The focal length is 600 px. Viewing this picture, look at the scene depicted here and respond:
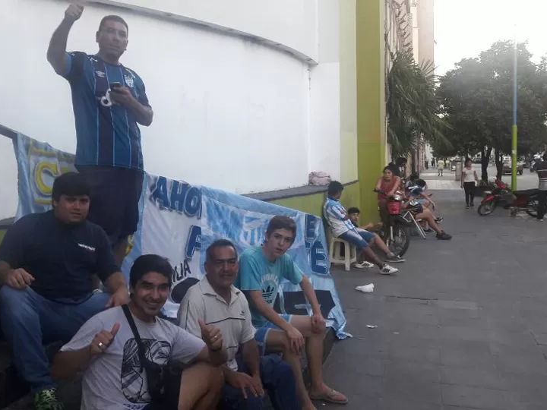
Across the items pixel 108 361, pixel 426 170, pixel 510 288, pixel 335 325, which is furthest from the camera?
pixel 426 170

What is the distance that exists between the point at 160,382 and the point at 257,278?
1378 mm

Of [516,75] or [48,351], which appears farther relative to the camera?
[516,75]

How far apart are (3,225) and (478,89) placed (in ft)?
66.8

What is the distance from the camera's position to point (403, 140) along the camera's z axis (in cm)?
1680

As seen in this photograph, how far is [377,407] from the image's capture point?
4319mm

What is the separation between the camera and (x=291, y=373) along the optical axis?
369cm

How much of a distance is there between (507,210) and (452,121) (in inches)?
204

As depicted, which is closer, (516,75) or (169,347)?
(169,347)

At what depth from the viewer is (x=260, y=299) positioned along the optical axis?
4.08 m

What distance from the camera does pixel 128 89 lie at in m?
4.04

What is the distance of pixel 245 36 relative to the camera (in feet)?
27.8

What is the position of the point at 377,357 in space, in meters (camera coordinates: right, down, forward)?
(0.91, 1.33, 5.32)

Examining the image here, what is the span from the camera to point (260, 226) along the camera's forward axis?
18.6 ft

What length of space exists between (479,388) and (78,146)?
3.42 m

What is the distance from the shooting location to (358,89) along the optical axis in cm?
1299

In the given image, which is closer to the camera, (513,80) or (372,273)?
(372,273)

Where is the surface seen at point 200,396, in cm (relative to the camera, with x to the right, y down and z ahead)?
(-38, 100, 313)

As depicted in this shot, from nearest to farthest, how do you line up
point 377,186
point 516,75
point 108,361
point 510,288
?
1. point 108,361
2. point 510,288
3. point 377,186
4. point 516,75

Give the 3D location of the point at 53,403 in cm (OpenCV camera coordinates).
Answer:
(-110, 100, 298)

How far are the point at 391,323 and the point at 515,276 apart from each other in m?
3.21

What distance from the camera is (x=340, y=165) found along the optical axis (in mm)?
11482

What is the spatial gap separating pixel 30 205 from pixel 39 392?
162cm
